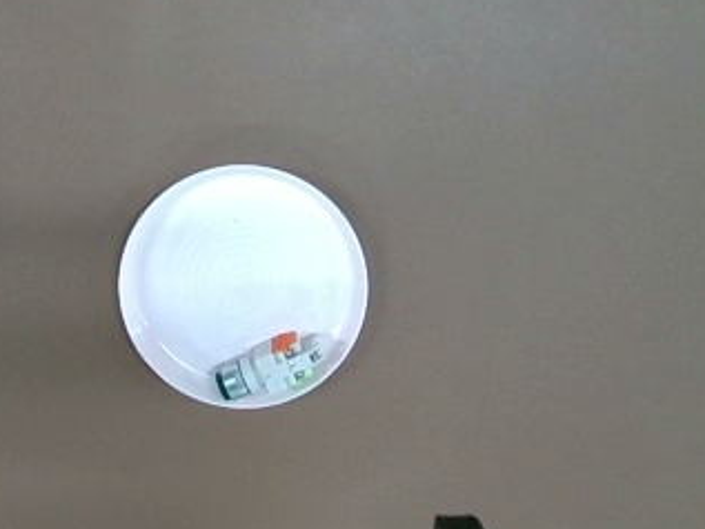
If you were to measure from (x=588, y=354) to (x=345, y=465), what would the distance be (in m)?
0.204

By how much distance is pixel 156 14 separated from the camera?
1.997 ft

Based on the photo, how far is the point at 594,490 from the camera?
70.9 centimetres

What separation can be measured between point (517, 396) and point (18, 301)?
1.283ft

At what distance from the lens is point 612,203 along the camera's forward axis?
0.666 metres

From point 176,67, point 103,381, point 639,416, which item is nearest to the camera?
point 176,67

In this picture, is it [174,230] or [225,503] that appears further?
[225,503]

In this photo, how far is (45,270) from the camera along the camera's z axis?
637mm

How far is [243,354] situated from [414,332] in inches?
5.18

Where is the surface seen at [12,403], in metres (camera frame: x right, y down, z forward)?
(-0.268, 0.110, 0.655)

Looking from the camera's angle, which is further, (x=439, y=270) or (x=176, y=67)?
(x=439, y=270)

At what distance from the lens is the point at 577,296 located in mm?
678

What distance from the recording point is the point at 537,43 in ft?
2.093

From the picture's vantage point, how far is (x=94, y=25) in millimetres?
606

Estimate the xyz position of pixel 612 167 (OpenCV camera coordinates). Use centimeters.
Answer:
(18.9, -7.2, 66.1)

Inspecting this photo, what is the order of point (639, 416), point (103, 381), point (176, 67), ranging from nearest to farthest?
point (176, 67), point (103, 381), point (639, 416)

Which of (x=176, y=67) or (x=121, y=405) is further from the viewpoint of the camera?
(x=121, y=405)

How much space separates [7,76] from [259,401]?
307 millimetres

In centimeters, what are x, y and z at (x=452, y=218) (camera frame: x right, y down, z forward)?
(7.3, -3.5, 65.8)

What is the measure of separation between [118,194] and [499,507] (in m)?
0.385

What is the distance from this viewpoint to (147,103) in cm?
62.1

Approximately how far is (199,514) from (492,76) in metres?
0.407

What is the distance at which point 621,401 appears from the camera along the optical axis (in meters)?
0.697
